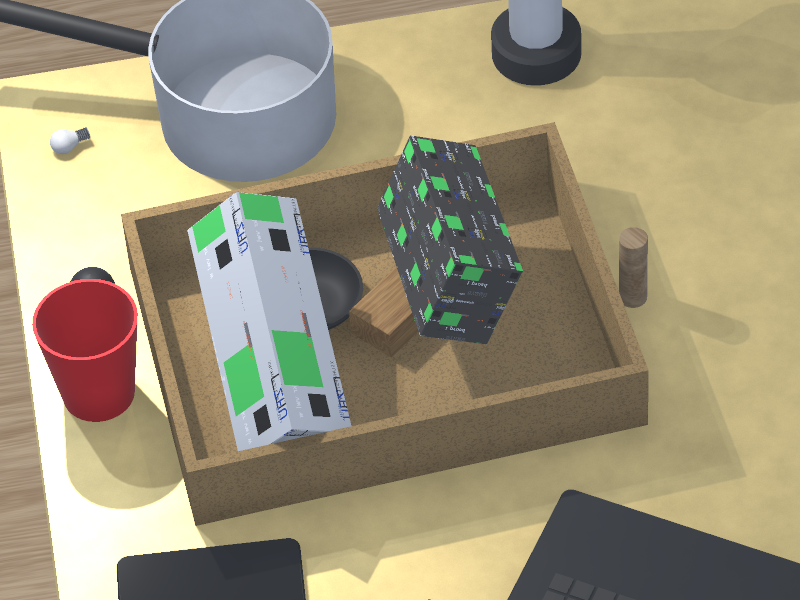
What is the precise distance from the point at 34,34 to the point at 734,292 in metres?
1.566

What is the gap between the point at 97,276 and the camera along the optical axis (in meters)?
3.007

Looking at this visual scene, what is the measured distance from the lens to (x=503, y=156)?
3058 mm

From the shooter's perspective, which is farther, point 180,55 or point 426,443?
point 180,55

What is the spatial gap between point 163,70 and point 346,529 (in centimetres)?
53.7

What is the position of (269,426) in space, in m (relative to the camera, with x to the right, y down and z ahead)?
(-0.110, 0.106, 2.838)

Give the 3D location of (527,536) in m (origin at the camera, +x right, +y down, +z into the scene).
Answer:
(0.108, 0.199, 2.852)

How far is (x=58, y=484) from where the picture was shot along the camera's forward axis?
2.911 metres

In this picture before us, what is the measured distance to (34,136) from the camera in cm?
317.9

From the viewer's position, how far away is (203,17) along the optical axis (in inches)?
125.23

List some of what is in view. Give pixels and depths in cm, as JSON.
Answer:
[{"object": "box", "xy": [267, 321], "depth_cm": 285.2}]

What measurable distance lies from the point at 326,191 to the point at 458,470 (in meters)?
0.302

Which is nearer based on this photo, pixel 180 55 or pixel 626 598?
pixel 626 598

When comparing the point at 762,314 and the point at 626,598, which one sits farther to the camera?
the point at 762,314

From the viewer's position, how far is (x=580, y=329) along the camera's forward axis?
2.991 m

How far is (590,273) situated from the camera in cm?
298.2

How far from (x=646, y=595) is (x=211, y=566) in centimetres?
36.5

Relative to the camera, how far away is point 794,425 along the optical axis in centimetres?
291.4
